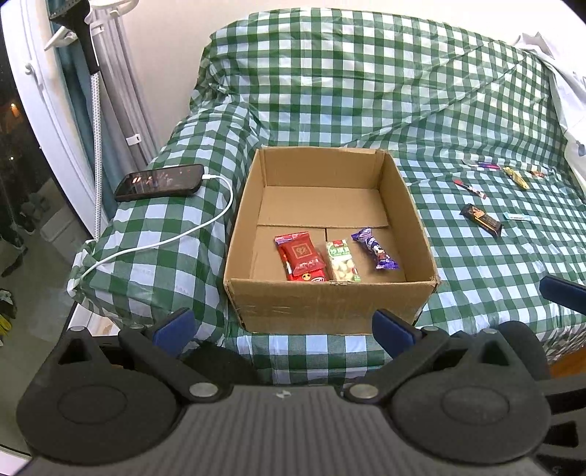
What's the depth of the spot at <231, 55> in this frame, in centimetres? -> 63.0
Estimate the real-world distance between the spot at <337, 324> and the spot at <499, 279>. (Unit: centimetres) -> 36.1
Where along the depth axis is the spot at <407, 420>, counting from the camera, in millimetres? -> 45
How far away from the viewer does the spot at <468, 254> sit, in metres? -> 0.477
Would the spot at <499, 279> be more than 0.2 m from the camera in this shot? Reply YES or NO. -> YES
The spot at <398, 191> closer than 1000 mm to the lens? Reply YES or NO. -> YES
